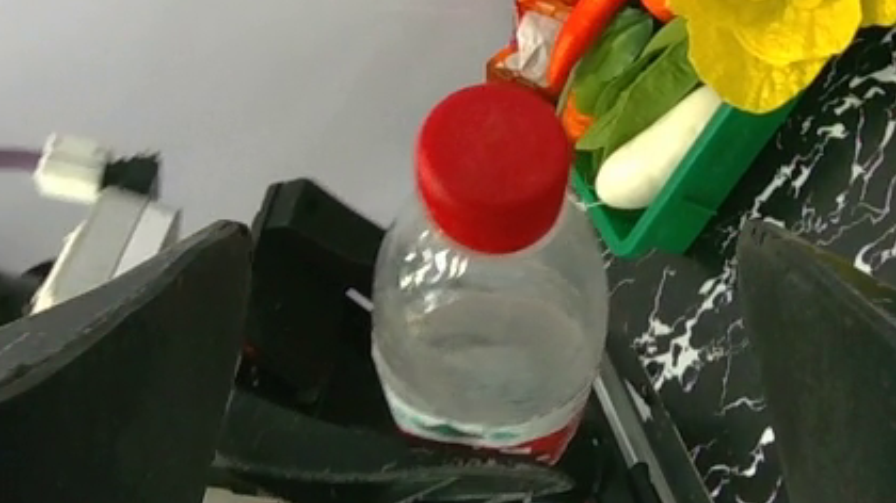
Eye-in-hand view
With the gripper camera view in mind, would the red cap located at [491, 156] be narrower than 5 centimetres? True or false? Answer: True
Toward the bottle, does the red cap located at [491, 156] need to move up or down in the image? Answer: Down
